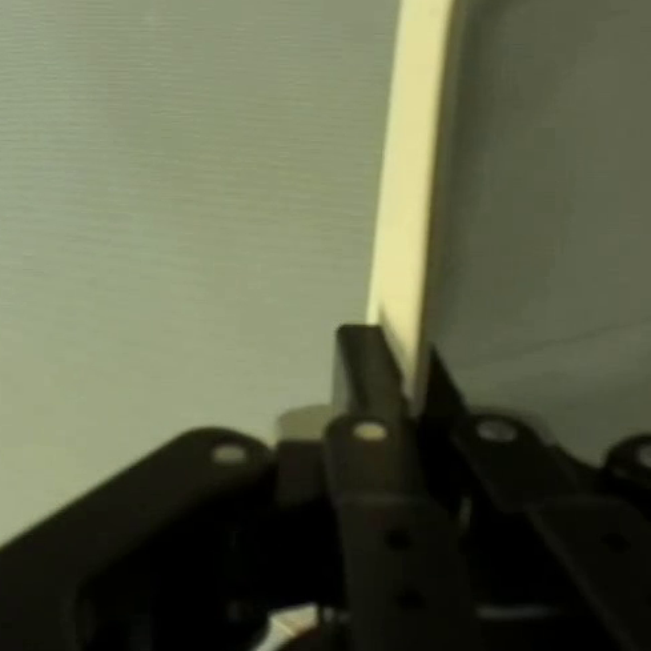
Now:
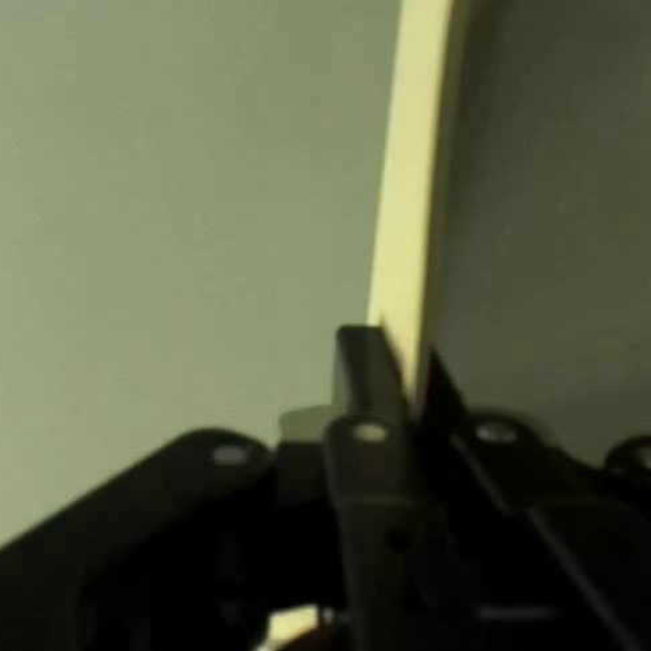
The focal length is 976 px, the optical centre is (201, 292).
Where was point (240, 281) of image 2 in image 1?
[145, 420]
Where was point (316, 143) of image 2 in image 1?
[197, 262]
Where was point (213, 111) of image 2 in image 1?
[84, 246]
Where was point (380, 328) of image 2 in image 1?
on the gripper
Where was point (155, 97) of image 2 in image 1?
[19, 241]
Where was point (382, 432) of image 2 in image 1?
on the gripper
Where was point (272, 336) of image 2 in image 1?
hidden
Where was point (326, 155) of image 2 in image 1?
[210, 273]
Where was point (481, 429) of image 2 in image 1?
on the gripper
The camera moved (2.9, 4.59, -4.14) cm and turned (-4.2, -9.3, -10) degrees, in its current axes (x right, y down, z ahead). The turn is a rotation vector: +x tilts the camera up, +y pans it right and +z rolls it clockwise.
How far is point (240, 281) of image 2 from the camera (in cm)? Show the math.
In image 1: (145, 420)
Lens distortion: small
With the camera's turn undone = (145, 420) rotated by (4.2, 9.3, 10) degrees = (288, 350)
Parallax in y = 350 - 281 = 69 px
Pixels from centre = 350 - 292 = 58 px
Depth = (focal length * move down - pixels from centre * move ahead) / parallax = (976 * 4.59 - 58 * (-4.14)) / 69 = (4479.84 - (-240.12)) / 69 = 4719.96 / 69 = 68.4 cm
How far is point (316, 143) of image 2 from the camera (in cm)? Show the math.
In image 1: (197, 262)
Lens distortion: small
With the camera's turn undone = (197, 262) rotated by (4.2, 9.3, 10) degrees = (368, 203)
Parallax in y = 203 - 143 = 60 px
Pixels from centre = 203 - 292 = -89 px
Depth = (focal length * move down - pixels from centre * move ahead) / parallax = (976 * 4.59 - (-89) * (-4.14)) / 60 = (4479.84 - 368.46) / 60 = 4111.38 / 60 = 68.5 cm
